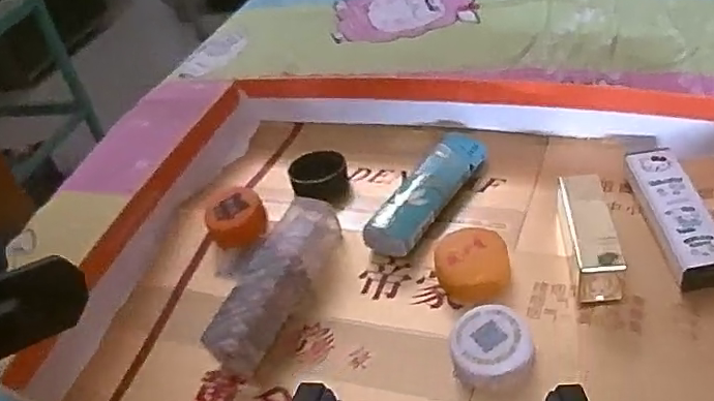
Input: If you stood opposite the camera facing the lens, which side is the white box located at x=681, y=219 on, left or right?
Output: left
Input: If this picture were rotated 90 degrees counterclockwise, which of the teal tube or the white cap located at x=492, y=345 would be further left?
Output: the teal tube
Input: To get the white cap located at x=492, y=345 more centred, should the arm rotate the camera a bit right?
Output: yes
